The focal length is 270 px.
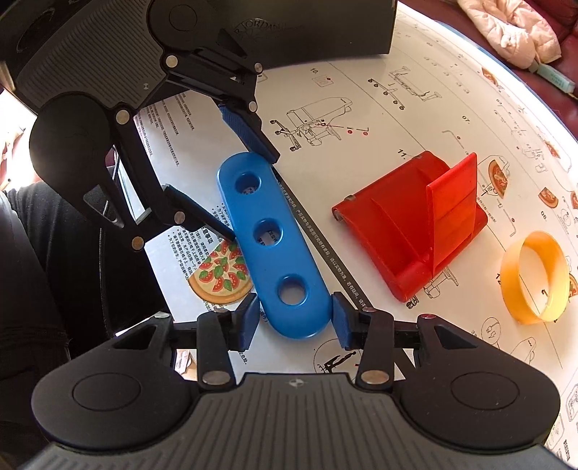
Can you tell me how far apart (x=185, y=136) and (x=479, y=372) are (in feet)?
0.843

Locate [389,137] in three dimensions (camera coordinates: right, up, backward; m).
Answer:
(0.082, 0.086, -0.218)

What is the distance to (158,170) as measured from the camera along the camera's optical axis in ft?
0.684

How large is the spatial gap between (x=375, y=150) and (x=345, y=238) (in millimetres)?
84

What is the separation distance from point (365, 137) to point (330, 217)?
83mm

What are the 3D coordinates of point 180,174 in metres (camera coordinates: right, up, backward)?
(-0.097, 0.049, -0.206)

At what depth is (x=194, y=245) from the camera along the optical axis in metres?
0.184

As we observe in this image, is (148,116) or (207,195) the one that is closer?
(207,195)

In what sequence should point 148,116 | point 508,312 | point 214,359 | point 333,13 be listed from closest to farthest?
point 214,359 → point 508,312 → point 333,13 → point 148,116

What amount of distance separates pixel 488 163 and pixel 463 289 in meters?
0.135

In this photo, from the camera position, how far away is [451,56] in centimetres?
28.3

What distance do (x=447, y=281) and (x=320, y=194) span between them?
11.4cm

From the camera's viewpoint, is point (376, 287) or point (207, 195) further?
point (207, 195)

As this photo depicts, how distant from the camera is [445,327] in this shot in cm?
8.2

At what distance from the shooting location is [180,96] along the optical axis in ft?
0.798

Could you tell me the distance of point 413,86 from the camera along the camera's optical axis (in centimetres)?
24.8

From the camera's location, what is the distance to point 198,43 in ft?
0.379

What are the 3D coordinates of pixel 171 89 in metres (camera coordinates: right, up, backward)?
(-0.135, 0.156, -0.237)

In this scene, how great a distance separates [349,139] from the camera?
21.7 cm

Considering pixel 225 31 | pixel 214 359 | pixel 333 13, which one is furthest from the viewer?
pixel 333 13

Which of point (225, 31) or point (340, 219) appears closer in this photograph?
point (225, 31)

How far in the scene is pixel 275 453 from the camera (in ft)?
0.110

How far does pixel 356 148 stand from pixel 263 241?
11.1 cm
